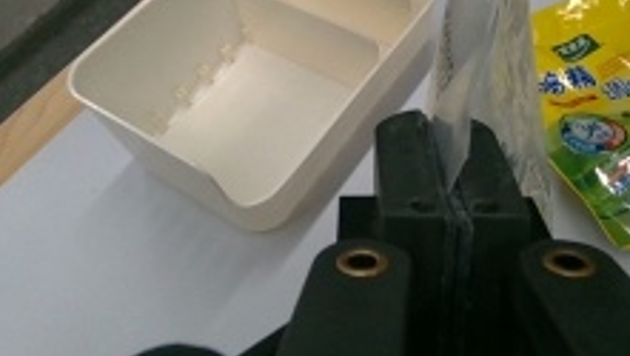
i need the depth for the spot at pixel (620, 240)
The depth is 34.1 centimeters.
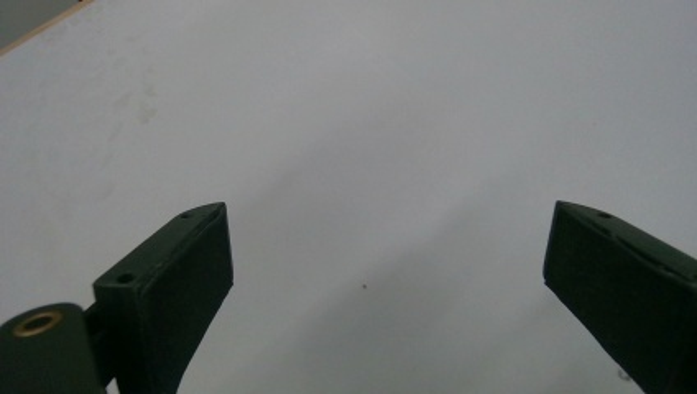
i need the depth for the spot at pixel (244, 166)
The depth is 18.9 centimeters.
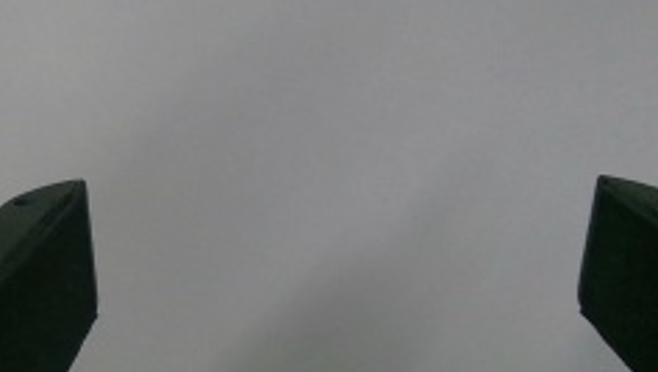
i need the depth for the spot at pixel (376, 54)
The depth is 18.5 centimeters.
